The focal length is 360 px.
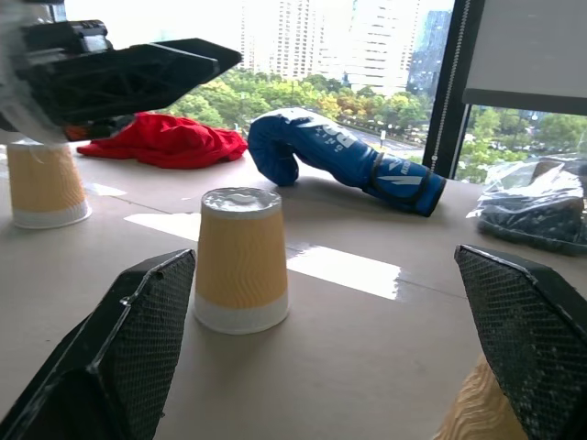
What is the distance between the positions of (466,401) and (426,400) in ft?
0.18

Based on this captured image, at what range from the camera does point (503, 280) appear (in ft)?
0.26

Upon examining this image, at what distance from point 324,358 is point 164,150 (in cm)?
46.9

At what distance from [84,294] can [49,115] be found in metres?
0.14

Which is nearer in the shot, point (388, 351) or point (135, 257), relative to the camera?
point (388, 351)

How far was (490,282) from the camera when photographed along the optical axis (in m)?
0.09

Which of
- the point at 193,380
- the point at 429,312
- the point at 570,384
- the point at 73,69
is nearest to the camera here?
the point at 570,384

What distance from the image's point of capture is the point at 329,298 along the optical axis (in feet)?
0.92

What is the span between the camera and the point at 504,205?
0.41 meters

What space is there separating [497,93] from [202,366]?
70.1cm

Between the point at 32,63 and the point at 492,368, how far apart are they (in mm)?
233

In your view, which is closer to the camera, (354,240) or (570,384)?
(570,384)

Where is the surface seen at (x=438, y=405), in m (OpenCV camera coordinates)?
(0.080, 0.098, 0.193)

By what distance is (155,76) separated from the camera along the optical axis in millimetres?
163

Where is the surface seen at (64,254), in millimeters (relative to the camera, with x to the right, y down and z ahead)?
(-198, 29, 318)

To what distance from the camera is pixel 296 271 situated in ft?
1.02

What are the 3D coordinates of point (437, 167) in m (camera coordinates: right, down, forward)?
(0.313, -0.115, 0.770)

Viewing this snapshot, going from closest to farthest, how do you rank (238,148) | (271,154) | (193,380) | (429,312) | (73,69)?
(73,69) → (193,380) → (429,312) → (271,154) → (238,148)

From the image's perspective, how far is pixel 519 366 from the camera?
0.07 metres

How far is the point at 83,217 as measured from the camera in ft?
1.25

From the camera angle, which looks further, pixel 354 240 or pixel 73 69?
pixel 354 240

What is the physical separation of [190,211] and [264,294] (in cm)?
21.7

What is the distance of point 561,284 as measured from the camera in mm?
69
